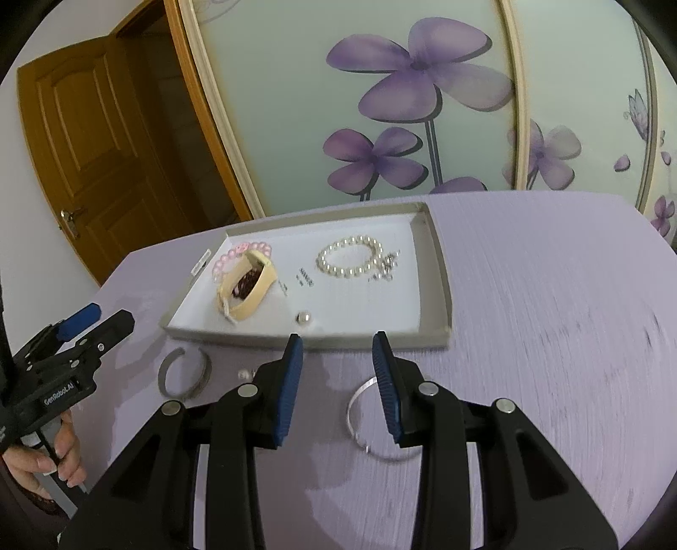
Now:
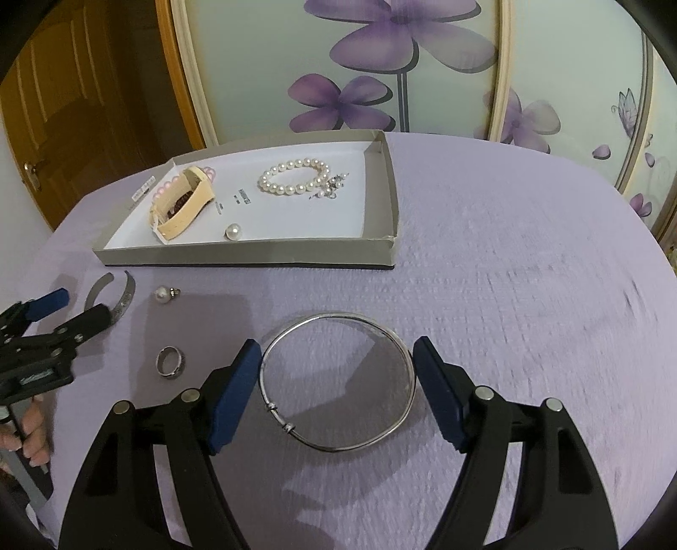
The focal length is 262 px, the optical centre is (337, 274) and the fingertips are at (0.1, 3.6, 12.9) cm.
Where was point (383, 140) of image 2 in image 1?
[427, 212]
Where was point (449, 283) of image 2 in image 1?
[493, 356]
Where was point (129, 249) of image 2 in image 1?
[203, 332]
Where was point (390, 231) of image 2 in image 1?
[446, 320]
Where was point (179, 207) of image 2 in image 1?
[245, 288]
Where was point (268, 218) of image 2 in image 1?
[334, 304]
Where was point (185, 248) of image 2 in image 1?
[264, 338]
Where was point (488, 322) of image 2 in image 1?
[524, 387]
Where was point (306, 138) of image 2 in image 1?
[355, 212]
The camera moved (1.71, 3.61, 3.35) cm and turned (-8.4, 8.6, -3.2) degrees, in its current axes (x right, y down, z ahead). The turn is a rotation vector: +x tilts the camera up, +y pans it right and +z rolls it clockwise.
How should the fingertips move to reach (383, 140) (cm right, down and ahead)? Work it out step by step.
Same point in image 1: (427, 212)
Lens distortion: too large to triangulate
Depth: about 24.7 cm
Right of the camera: about 4.9 cm
Down from the camera: about -14.2 cm
Offset = (right, down, depth) - fingertips = (4.9, -14.2, 24.7) - (0.1, 3.6, 12.9) = (4.8, -17.8, 11.8) cm
If I closed now, would that point be between the fingertips? no
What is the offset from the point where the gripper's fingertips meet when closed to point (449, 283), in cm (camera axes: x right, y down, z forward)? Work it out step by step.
Same point in image 1: (493, 356)
Lens distortion: too large to triangulate
Depth: about 15.6 cm
Right of the camera: about 7.1 cm
Down from the camera: about 0.6 cm
Offset = (right, down, depth) - fingertips = (7.1, 0.6, 15.6) - (0.1, 3.6, 12.9) = (7.0, -3.0, 2.7) cm
If I closed now, would that point be between the fingertips? no
